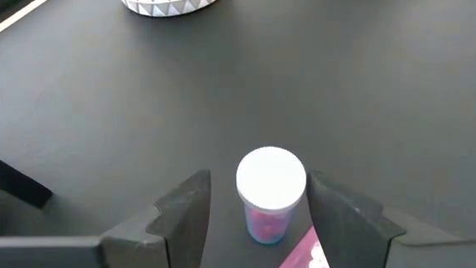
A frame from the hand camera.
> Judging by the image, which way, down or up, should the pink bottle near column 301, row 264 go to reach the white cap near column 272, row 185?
up
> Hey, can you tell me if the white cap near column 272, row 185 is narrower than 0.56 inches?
no
